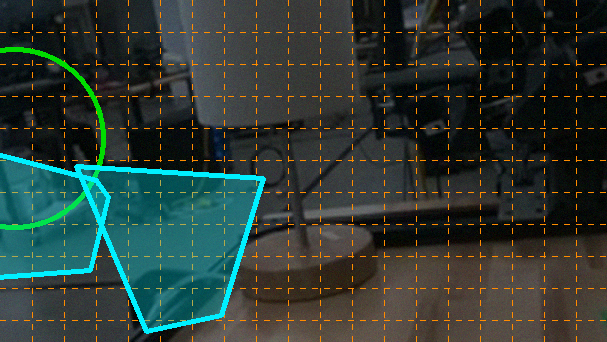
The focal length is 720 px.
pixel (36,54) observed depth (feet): 12.9
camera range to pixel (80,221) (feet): 14.2
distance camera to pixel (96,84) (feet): 13.9
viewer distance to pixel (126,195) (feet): 13.7
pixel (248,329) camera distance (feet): 2.0
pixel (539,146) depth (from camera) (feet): 2.4
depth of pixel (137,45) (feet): 15.2
